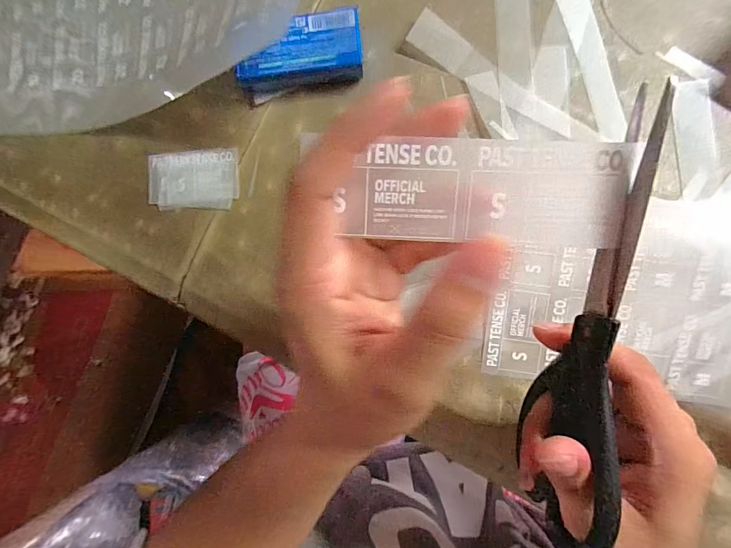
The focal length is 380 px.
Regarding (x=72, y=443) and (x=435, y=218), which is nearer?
(x=435, y=218)

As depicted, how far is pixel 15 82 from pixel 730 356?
558 millimetres

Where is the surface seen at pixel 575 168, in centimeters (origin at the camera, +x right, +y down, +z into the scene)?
(7.6, -3.8, 13.7)

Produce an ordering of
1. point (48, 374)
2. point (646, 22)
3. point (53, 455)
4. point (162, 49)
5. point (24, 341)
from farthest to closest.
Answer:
point (53, 455) → point (48, 374) → point (24, 341) → point (162, 49) → point (646, 22)

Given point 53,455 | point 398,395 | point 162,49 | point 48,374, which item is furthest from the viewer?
point 53,455

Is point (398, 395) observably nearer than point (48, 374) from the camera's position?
Yes

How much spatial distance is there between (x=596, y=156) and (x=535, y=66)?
0.166 metres

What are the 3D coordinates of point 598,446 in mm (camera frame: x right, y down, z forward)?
(90, 67, 147)

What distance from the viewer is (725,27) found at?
0.828 feet

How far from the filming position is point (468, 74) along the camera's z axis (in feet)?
0.872

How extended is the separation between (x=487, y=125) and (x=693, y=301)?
0.171 metres

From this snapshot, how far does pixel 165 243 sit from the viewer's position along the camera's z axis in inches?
11.07

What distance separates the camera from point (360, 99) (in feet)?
0.887

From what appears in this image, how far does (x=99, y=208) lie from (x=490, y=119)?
0.970 feet

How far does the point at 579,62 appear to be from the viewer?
0.261 m

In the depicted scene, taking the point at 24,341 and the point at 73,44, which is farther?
the point at 24,341

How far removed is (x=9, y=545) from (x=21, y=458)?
12.8cm

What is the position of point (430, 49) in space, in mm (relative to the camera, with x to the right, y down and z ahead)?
(46, -157, 265)

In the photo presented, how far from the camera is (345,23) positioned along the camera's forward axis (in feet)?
0.823

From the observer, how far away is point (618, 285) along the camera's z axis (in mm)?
143

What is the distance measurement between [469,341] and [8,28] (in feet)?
1.444

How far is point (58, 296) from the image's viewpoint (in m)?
0.595

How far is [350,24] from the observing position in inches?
9.82
